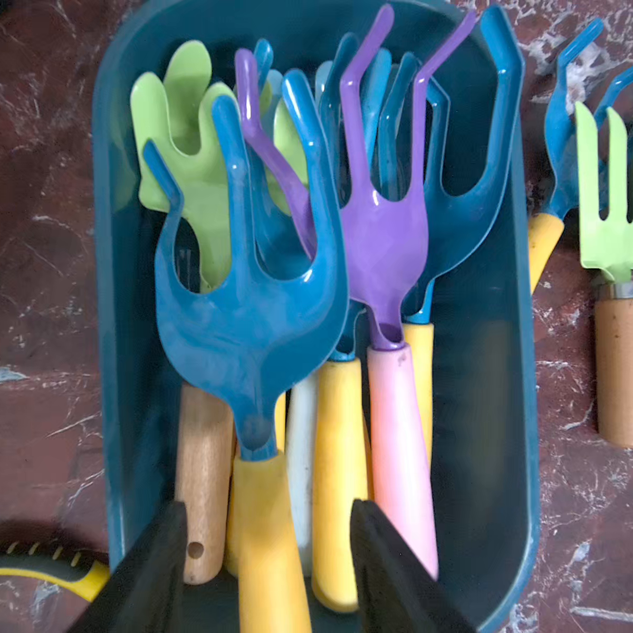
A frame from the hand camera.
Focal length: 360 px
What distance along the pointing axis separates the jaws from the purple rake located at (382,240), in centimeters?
Around 7.7 cm forward.
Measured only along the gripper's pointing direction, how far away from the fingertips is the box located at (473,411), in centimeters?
Approx. 6.7 cm.
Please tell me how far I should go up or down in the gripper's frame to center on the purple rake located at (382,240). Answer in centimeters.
It's 4.9 cm up.
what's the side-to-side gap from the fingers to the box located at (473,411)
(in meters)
That's 0.096 m to the right.
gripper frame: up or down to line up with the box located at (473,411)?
It's down.
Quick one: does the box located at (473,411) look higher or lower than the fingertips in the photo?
The box located at (473,411) is higher in the photo.
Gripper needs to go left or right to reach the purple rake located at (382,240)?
Easy: right.
